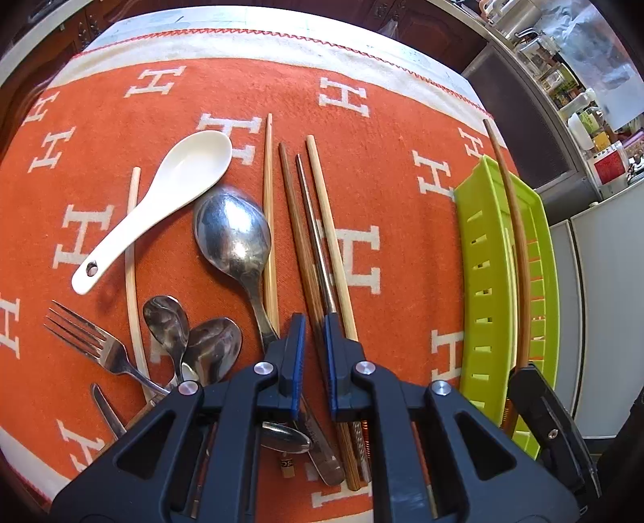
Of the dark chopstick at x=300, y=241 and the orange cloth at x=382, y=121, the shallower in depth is the dark chopstick.
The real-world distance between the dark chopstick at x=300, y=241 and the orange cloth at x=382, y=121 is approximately 14.0 cm.
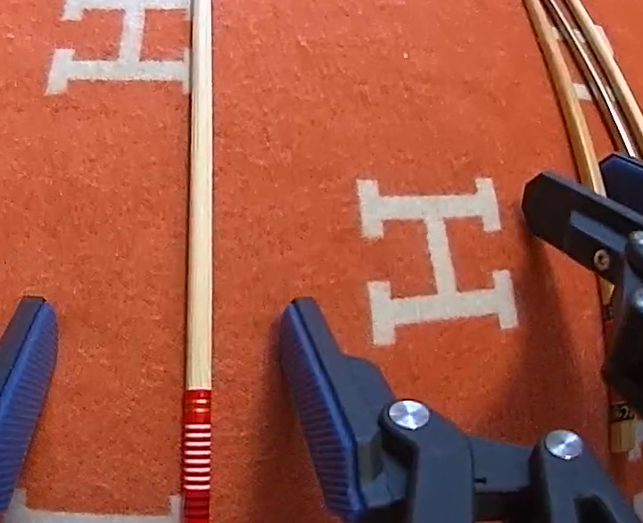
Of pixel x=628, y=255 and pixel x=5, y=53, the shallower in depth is pixel x=628, y=255.
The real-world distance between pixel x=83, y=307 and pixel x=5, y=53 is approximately 8.2 cm.
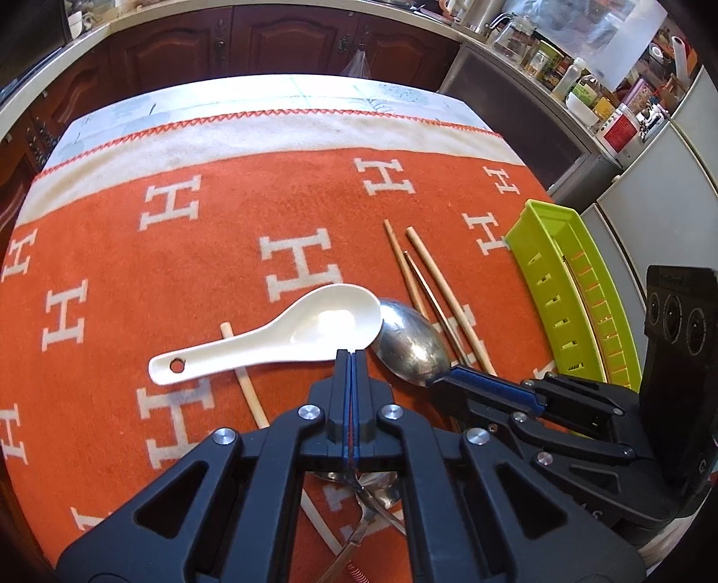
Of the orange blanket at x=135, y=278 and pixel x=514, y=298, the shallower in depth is the orange blanket at x=135, y=278.
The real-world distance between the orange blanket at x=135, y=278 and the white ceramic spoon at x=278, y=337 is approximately 10.1 cm.
